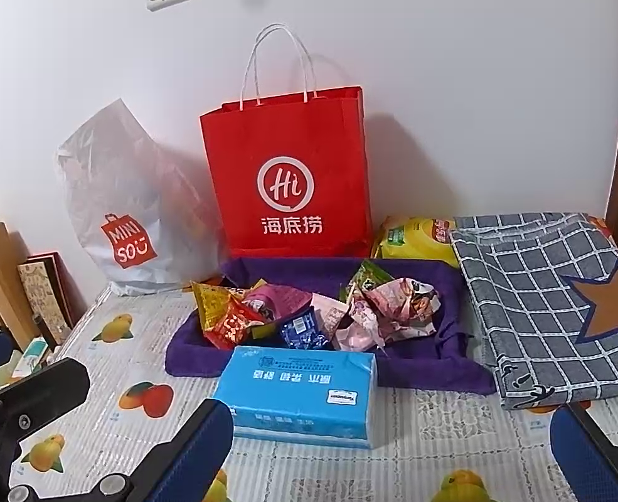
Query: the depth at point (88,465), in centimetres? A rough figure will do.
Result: 35 cm
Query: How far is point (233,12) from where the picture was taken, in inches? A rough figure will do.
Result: 22 in
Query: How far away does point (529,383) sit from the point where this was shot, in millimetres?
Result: 323 mm
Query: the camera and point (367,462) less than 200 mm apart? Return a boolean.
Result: false
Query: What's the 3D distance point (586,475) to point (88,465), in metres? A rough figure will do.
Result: 0.48 m
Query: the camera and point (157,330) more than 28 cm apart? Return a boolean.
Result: true
